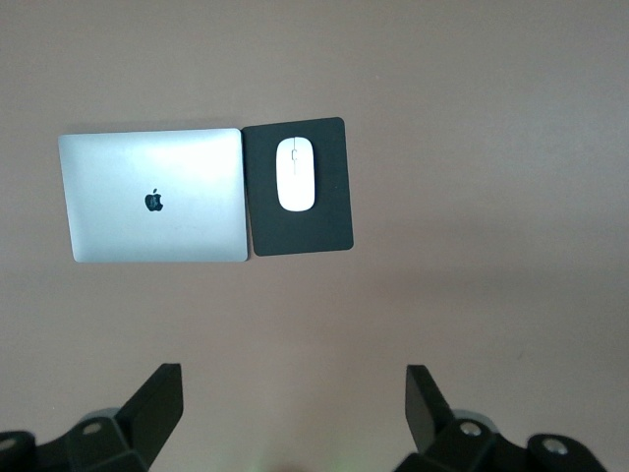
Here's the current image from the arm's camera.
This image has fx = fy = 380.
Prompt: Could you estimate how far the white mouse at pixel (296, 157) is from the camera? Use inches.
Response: Around 23 in.

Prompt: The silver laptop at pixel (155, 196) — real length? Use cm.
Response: Around 30 cm.

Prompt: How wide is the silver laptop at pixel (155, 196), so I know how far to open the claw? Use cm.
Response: Around 21 cm.

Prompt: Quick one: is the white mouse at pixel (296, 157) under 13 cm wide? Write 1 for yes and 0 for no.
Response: 1

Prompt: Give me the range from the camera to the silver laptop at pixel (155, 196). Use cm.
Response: Around 61 cm.

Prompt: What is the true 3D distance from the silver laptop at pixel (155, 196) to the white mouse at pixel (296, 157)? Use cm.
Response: Around 24 cm.

